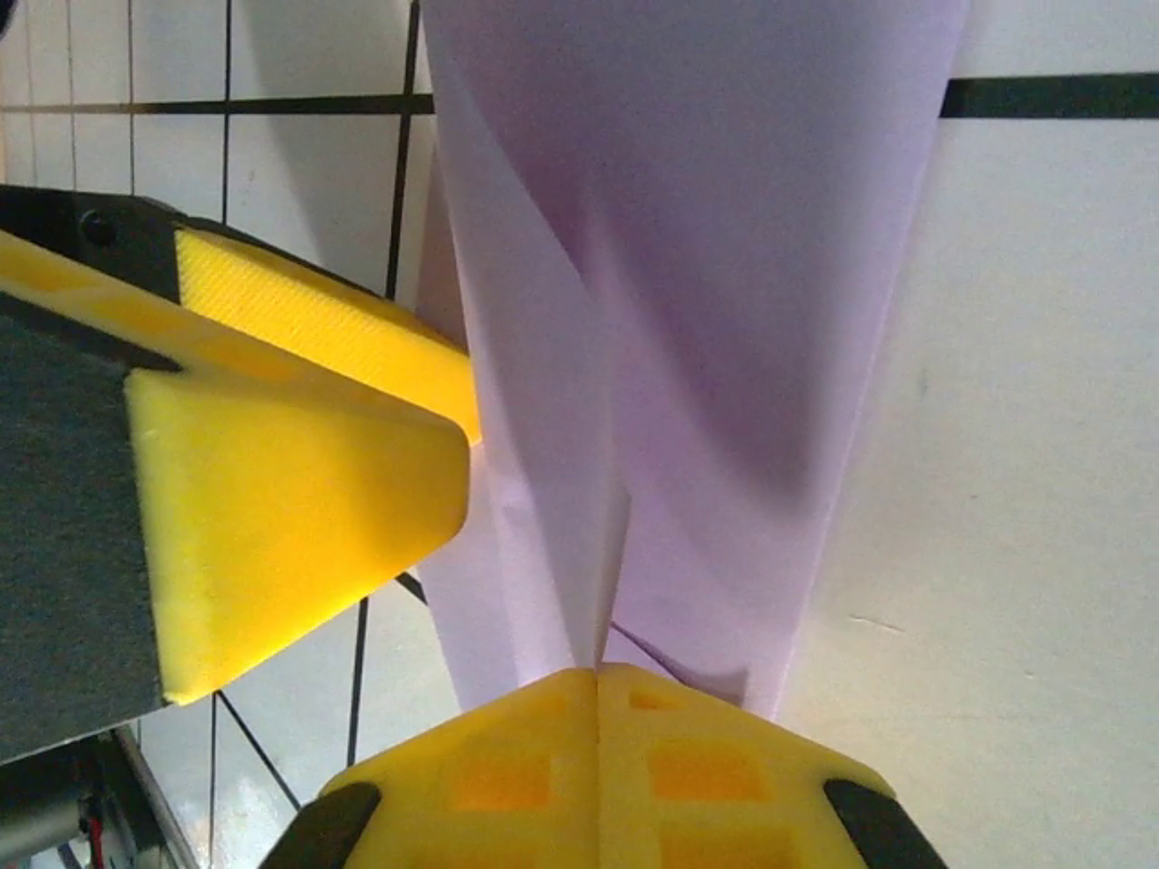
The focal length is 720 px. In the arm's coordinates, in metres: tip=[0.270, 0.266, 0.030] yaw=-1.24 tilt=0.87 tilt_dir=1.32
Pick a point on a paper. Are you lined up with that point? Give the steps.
Paper: pixel (681, 181)
Going straight down, the gripper lands at: (687, 666)
Offset right in the image ≈ 0.003 m
Offset up in the image ≈ 0.071 m
Image right, in the arm's axes = (cos(yaw), sin(yaw)) = (cos(-1.24), sin(-1.24)) = (0.325, -0.946)
Image up, in the arm's axes = (-sin(yaw), cos(yaw)) = (0.946, 0.325)
Move = offset right × image right + offset up × image up = 0.003 × (0.325, -0.946) + 0.071 × (0.946, 0.325) = (0.068, 0.020) m
New position = tip + move = (0.270, 0.266) + (0.068, 0.020) = (0.338, 0.286) m
Length of the move = √(0.068² + 0.020²) = 0.071 m
Lined up (within 0.02 m)? 0.071 ≥ 0.02, so no
